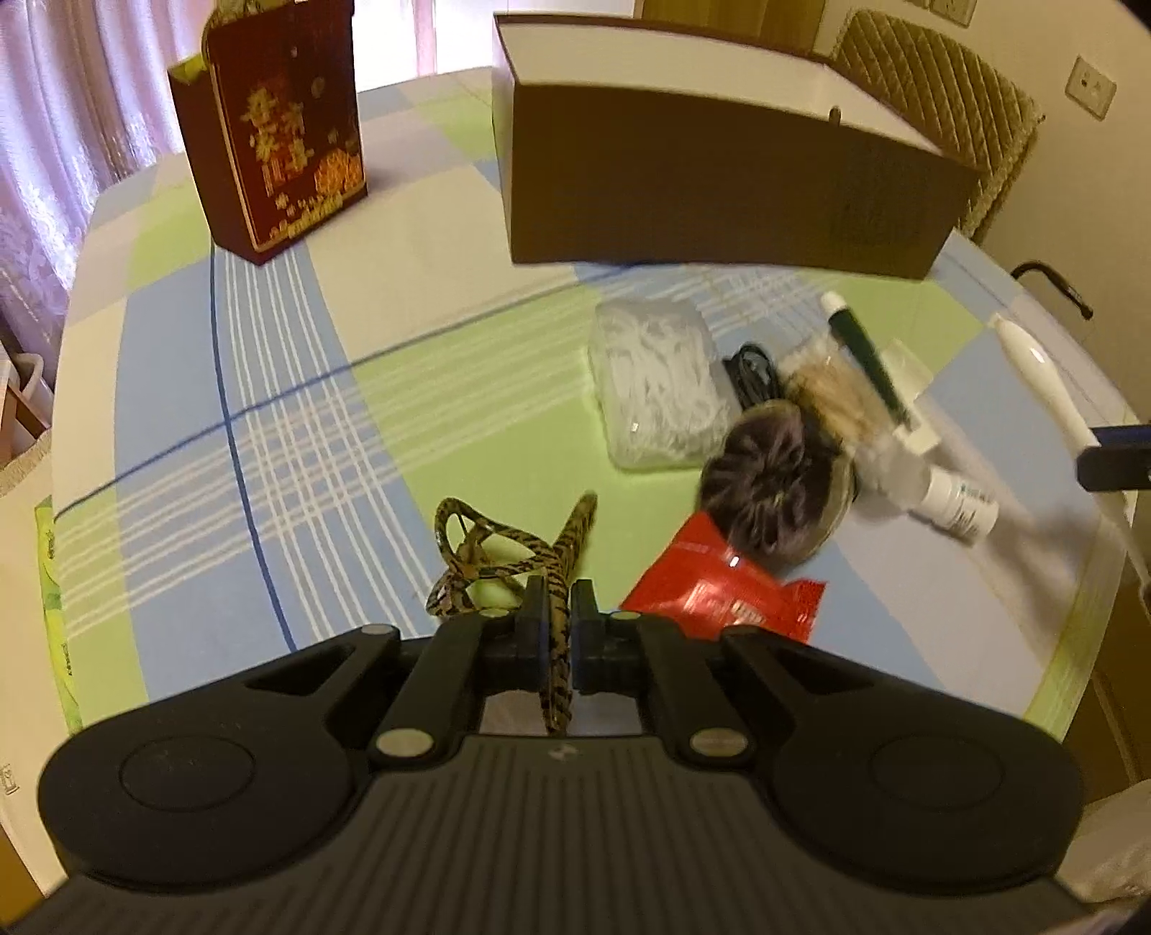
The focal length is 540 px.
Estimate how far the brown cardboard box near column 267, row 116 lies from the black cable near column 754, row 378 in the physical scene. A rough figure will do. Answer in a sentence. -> The vector from the black cable near column 754, row 378 to the brown cardboard box near column 267, row 116 has a length of 0.31 m.
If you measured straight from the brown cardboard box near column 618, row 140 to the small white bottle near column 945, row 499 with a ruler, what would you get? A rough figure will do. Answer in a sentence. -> The distance from the brown cardboard box near column 618, row 140 to the small white bottle near column 945, row 499 is 0.25 m.
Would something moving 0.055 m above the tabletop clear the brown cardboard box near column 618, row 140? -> No
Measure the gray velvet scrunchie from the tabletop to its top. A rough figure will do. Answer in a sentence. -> In this pose, the height of the gray velvet scrunchie is 0.05 m.
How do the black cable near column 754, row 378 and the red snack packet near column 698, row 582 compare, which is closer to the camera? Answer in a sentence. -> Comparing the black cable near column 754, row 378 and the red snack packet near column 698, row 582, the smaller distance from the camera belongs to the red snack packet.
